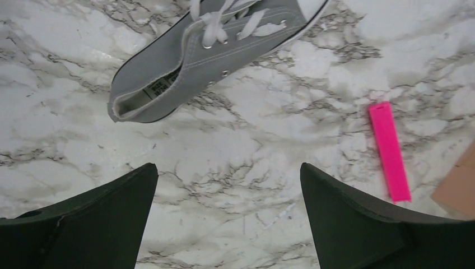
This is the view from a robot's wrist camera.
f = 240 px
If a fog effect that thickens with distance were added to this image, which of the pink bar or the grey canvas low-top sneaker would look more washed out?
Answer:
The pink bar.
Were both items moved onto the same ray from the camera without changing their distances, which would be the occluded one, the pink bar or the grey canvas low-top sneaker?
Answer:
The pink bar.
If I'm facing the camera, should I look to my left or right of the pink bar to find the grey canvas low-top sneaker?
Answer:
Right.
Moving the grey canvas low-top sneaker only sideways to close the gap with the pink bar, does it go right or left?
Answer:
Right.
